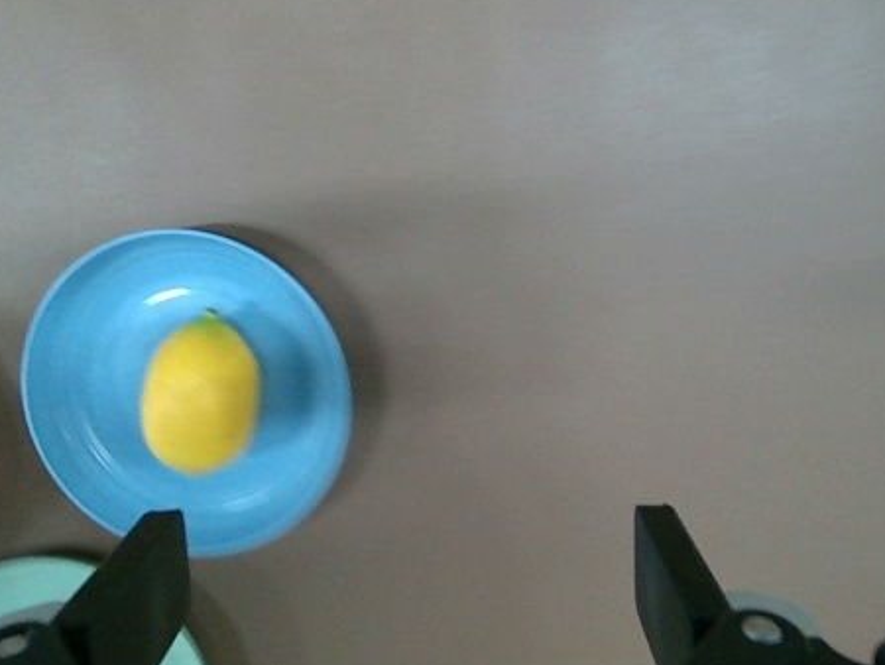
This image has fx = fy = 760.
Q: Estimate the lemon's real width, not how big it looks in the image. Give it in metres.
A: A gripper closing on the lemon needs an opening of about 0.062 metres.
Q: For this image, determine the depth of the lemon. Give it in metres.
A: From the lens, the lemon is about 0.406 metres away.
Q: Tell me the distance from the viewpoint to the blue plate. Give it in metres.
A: The distance between the lens and the blue plate is 0.459 metres.
